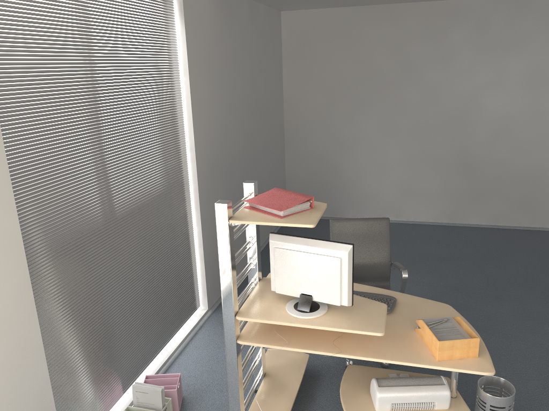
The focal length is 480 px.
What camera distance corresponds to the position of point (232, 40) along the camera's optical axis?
4860 mm

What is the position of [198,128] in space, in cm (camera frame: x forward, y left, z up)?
(417, 67, 68)

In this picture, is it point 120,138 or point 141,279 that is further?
point 141,279

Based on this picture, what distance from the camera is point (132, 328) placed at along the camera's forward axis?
3405 mm

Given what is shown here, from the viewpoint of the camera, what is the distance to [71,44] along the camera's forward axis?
2.67m

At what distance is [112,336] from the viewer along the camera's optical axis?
3.18 m

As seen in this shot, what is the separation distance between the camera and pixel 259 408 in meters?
3.08

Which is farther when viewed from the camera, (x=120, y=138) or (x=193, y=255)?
(x=193, y=255)

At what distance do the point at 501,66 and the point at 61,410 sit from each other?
6.06 metres

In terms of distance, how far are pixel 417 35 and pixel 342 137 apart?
1653 mm

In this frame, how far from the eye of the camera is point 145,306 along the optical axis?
11.7ft

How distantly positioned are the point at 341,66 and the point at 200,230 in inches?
138

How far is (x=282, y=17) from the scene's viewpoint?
6.60 metres

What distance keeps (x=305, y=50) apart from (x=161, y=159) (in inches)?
145

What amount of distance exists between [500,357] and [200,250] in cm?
266

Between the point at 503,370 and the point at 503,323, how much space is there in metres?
0.73

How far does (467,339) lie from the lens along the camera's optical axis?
2.50 m

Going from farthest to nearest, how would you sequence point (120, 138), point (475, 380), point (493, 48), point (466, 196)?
1. point (466, 196)
2. point (493, 48)
3. point (475, 380)
4. point (120, 138)

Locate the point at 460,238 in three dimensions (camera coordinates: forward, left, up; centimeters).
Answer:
(626, -245, -43)

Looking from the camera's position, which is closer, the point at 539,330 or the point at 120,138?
the point at 120,138

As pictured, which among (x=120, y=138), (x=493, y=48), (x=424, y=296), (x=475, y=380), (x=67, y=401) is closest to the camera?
(x=67, y=401)

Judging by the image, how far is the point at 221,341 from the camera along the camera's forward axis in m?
4.10

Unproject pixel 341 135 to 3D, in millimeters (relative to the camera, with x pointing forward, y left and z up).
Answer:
(6838, -968, 1014)
